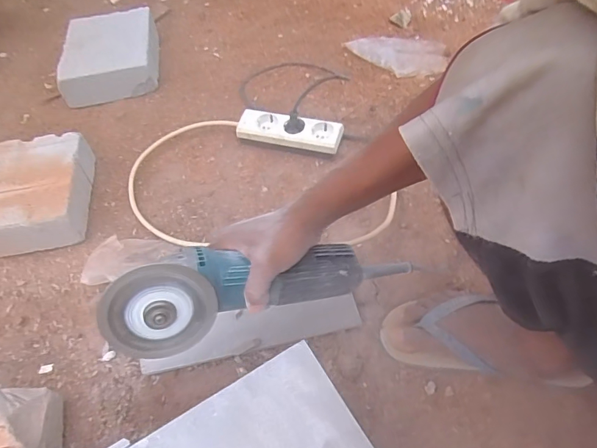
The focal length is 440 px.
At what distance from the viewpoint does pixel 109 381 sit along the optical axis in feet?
1.907

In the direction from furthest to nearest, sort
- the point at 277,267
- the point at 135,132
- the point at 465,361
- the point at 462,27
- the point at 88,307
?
1. the point at 462,27
2. the point at 135,132
3. the point at 88,307
4. the point at 465,361
5. the point at 277,267

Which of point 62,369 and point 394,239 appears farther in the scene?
point 394,239

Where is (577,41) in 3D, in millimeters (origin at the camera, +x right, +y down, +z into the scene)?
(134, -88, 218)

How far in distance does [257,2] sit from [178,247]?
2.617 ft

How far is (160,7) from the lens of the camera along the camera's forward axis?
1225 mm

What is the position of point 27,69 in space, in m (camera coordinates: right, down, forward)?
(-0.684, -0.388, 1.066)

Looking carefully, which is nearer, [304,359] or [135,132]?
[304,359]

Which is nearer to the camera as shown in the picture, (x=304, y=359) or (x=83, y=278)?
(x=304, y=359)

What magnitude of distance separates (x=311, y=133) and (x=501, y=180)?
1.795ft

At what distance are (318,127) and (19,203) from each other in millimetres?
507

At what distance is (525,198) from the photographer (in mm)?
262

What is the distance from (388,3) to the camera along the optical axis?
116.6 cm

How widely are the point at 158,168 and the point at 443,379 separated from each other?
59.0 cm

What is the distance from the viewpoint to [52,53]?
3.651 feet

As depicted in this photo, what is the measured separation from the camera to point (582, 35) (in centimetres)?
21.8

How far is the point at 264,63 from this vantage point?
3.260ft

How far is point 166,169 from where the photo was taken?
2.634 ft

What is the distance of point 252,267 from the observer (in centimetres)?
42.1

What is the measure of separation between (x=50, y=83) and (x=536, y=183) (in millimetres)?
1066

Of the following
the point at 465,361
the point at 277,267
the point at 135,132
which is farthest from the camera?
the point at 135,132

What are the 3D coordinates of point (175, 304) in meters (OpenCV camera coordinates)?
(-0.114, 0.075, 0.400)

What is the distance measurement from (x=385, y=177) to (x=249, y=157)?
16.32 inches
